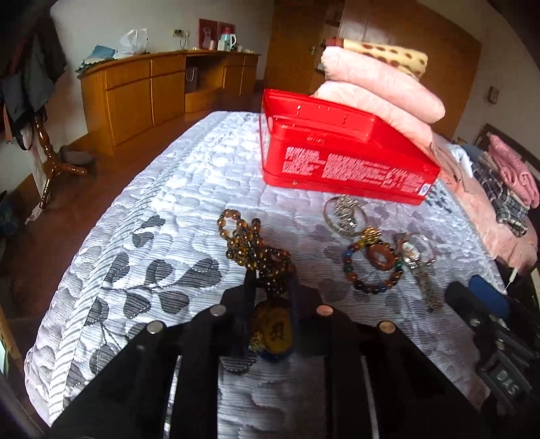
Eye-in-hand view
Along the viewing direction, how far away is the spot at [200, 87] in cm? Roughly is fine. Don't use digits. one hundred seventy-two centimetres
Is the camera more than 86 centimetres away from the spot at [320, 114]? no
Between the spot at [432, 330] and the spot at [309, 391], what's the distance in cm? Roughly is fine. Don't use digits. thirteen centimetres
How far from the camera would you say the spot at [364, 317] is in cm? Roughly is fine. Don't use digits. thirteen centimetres
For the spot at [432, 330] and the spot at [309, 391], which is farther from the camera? the spot at [432, 330]
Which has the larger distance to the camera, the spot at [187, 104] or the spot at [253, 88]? the spot at [253, 88]
